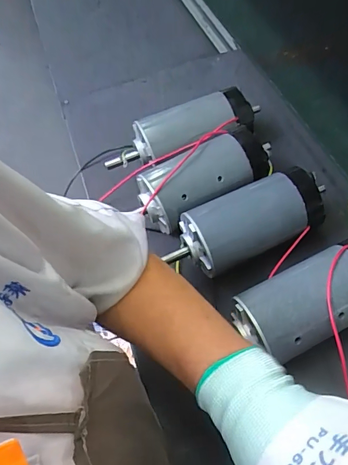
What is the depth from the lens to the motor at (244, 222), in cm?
45.5
